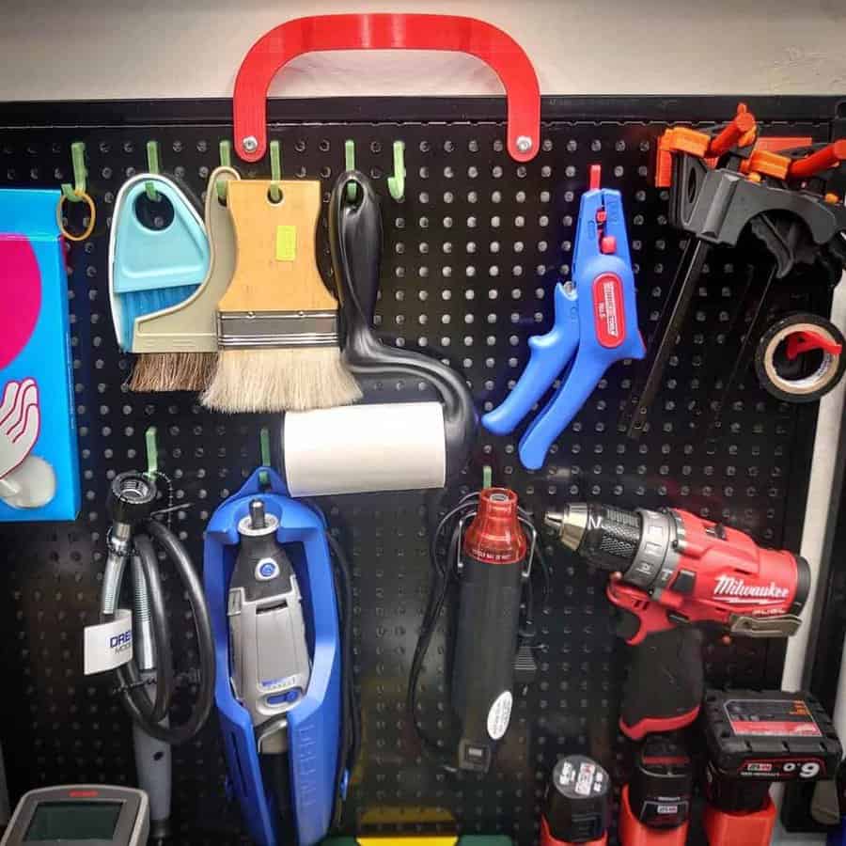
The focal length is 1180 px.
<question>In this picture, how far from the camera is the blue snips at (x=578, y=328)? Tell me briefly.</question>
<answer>That's 78.4 centimetres.</answer>
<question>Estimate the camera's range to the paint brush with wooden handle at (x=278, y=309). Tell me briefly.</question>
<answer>Looks like 77.7 centimetres.</answer>
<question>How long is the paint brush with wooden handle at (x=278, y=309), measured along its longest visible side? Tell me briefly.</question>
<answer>Looks like 14.9 centimetres.</answer>
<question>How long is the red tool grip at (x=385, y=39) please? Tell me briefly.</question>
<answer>Roughly 19.1 centimetres at its longest.</answer>
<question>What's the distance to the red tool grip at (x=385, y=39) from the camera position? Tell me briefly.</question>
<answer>It's 77.2 centimetres away.</answer>
